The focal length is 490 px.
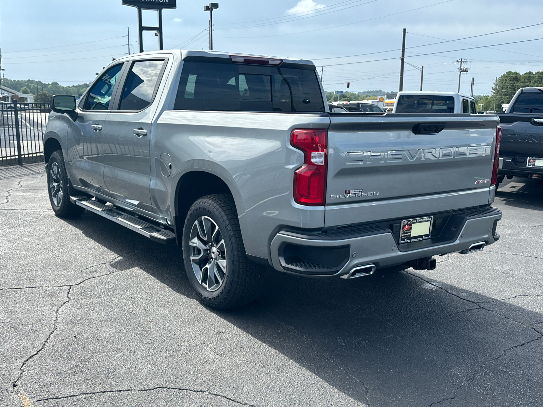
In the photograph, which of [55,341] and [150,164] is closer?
[55,341]

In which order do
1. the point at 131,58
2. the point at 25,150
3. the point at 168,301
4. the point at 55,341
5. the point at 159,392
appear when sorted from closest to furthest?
the point at 159,392 → the point at 55,341 → the point at 168,301 → the point at 131,58 → the point at 25,150

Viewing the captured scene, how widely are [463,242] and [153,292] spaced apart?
2.61 m

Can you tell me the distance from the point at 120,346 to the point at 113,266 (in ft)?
5.73

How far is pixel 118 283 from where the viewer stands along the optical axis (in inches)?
179

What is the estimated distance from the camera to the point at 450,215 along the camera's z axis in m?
3.72

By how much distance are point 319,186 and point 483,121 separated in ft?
5.28

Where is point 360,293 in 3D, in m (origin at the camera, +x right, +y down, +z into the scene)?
(0.80, 0.82, 4.44)

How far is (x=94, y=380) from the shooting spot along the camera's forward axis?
2.97m

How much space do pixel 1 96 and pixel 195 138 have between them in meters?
60.8

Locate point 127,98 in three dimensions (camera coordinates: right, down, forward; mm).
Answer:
(-1462, -1069, 5008)

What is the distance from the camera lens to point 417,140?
3.37m

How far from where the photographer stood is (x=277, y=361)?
10.6 feet

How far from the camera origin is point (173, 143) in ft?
13.5

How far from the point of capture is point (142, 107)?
4668mm

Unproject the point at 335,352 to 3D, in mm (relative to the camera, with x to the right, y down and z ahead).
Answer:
(440, 1021, 3371)

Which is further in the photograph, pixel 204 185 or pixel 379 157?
pixel 204 185

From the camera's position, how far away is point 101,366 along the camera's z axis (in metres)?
3.12

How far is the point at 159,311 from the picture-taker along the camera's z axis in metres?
3.96

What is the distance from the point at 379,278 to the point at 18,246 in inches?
159

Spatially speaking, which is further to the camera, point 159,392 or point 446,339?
point 446,339

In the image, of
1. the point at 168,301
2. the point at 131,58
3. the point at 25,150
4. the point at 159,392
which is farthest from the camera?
the point at 25,150

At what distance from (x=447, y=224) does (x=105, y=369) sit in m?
2.60
